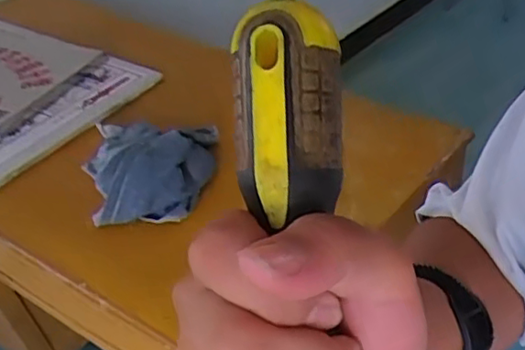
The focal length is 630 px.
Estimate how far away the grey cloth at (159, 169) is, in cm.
97.9
